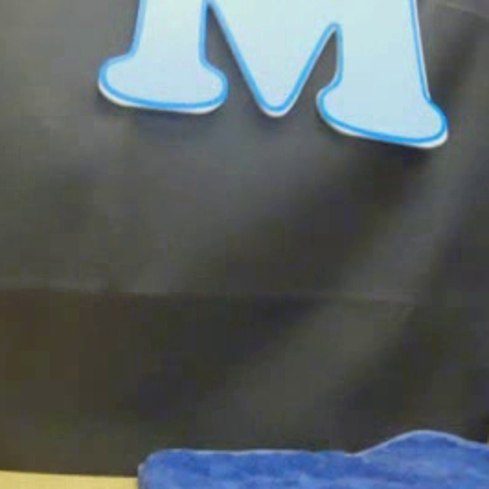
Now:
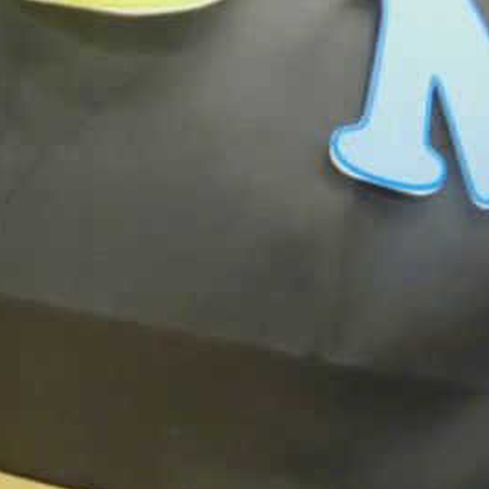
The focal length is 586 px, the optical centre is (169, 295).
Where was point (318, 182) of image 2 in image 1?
[93, 118]
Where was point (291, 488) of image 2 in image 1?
[126, 431]
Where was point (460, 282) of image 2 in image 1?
[264, 194]
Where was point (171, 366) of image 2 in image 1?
out of view
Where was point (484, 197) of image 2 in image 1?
[274, 105]
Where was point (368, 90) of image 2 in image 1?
[136, 20]
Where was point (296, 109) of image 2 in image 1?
[67, 52]
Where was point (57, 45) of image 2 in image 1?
out of view
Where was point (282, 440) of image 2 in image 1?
[102, 383]
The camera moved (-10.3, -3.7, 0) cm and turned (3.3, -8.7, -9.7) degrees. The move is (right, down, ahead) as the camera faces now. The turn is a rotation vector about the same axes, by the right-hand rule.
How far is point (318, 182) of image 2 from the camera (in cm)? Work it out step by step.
Same point in image 1: (93, 118)
Lens distortion: too large to triangulate
Depth by eye ≈ 52.0 cm
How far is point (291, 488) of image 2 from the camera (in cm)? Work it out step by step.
Same point in image 1: (126, 431)
Lens distortion: too large to triangulate
Depth by eye ≈ 52.8 cm
